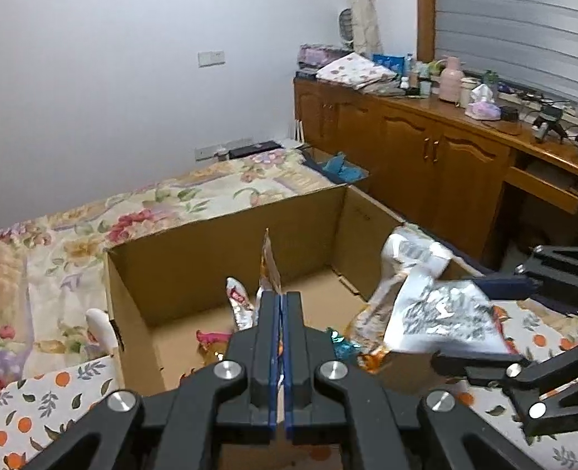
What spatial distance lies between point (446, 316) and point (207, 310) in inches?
12.04

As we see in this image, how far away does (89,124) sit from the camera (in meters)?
1.588

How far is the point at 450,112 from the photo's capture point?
53.44 inches

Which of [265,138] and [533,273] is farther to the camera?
[265,138]

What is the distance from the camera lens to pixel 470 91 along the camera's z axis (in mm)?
1312

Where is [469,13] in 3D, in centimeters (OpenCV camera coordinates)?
(97.1, -115.1, 134.1)

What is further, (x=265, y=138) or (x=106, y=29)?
(x=265, y=138)

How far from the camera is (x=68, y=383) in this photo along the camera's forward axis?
0.987 ft

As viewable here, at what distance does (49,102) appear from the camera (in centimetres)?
139.2

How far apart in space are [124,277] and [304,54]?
6.876 feet

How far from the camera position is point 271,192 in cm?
124.5

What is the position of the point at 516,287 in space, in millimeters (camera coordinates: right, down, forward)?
(145, 35, 182)

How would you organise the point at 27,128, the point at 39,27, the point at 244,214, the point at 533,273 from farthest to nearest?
the point at 27,128 → the point at 39,27 → the point at 244,214 → the point at 533,273

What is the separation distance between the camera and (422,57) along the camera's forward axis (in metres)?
1.669

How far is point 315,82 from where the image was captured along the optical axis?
1.976 metres

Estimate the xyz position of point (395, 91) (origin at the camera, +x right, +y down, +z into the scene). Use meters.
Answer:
(0.569, -0.753, 1.643)

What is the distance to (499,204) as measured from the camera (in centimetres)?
123.0

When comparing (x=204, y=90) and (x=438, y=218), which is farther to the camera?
(x=204, y=90)

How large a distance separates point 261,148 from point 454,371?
6.966 feet

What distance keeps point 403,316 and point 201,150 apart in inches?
80.94

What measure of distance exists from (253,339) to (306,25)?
236.7 cm

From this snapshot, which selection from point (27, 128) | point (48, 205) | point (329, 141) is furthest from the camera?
point (329, 141)

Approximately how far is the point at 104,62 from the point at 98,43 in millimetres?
114
